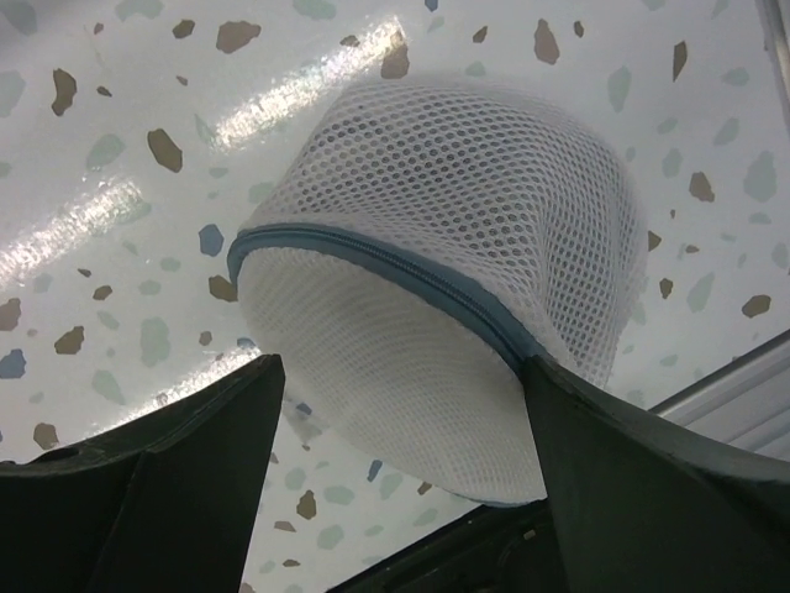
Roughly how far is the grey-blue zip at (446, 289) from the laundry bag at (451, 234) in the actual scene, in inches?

About 0.9 in

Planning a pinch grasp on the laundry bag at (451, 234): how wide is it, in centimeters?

About 14.4 cm

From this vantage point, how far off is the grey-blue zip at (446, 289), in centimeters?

About 13.3 cm

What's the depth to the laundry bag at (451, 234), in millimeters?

About 149 mm

